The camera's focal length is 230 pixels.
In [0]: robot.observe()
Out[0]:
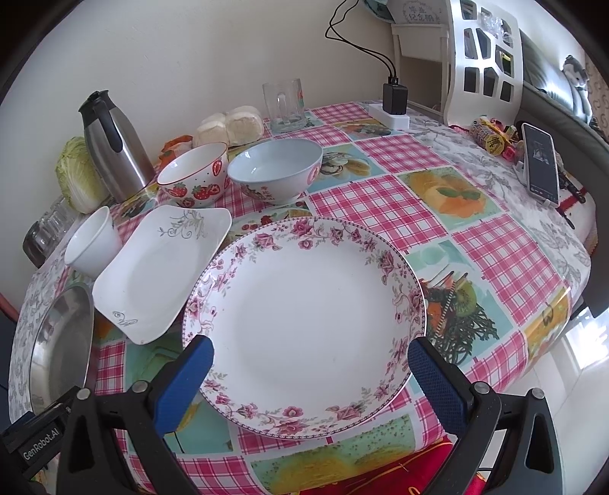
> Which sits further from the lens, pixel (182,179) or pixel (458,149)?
Pixel (458,149)
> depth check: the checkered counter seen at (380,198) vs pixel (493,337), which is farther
The checkered counter seen at (380,198)
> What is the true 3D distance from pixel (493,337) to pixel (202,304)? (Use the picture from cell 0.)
245 millimetres
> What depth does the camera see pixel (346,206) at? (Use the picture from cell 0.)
259 millimetres
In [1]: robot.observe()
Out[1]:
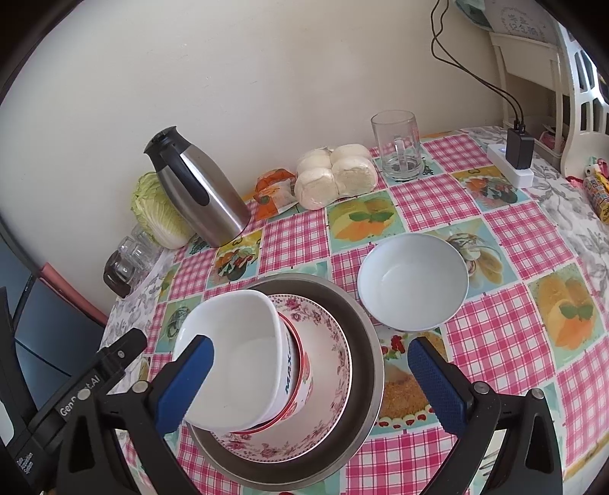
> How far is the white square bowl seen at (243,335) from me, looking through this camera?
209 millimetres
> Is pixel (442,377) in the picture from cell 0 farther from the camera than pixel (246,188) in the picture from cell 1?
No
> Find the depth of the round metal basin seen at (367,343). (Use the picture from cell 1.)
185 millimetres
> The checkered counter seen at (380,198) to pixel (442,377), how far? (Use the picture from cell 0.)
229 millimetres
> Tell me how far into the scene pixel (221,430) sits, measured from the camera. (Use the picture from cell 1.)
113 millimetres
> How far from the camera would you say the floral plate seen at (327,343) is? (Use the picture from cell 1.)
220 millimetres
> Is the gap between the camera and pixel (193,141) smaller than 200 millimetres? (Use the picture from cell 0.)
No
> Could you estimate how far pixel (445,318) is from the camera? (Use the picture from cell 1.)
173 millimetres
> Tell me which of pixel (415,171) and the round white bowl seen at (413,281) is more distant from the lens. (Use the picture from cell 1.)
Pixel (415,171)
